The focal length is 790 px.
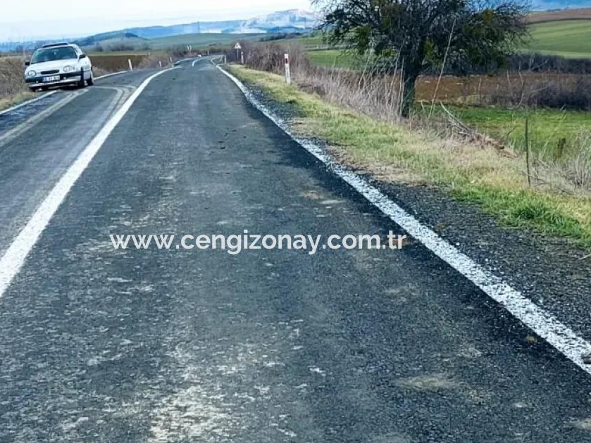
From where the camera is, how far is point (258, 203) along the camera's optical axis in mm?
6711

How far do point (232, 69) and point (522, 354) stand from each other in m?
34.1

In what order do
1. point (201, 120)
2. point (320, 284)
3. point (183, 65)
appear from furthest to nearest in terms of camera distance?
point (183, 65)
point (201, 120)
point (320, 284)

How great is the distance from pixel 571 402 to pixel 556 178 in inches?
201

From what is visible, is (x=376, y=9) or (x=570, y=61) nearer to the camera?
(x=376, y=9)

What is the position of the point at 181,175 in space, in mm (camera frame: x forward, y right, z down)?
(8181, -1190, -477)

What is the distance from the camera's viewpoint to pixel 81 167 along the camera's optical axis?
8.84m

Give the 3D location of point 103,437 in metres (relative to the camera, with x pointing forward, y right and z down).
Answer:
(2.88, -0.71, 0.80)

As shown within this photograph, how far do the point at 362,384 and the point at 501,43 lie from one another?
97.8ft

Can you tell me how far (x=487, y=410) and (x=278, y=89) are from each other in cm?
1726

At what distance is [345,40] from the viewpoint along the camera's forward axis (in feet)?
109

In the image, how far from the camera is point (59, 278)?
4.78 metres

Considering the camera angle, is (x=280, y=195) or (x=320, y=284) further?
(x=280, y=195)

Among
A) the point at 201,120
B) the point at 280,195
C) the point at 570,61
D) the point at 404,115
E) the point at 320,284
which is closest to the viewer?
the point at 320,284

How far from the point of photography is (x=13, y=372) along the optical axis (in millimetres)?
3444

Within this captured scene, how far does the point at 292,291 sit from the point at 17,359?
62.6 inches

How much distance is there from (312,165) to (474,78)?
1111 inches

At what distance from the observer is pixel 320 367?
3.45m

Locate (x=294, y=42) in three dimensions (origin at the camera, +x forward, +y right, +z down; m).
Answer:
(41.44, -0.05, -9.35)

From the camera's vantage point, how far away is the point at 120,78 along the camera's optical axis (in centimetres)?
3143

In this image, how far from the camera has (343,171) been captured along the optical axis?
817cm

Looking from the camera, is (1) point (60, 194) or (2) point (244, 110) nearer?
(1) point (60, 194)

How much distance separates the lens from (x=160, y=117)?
14054mm
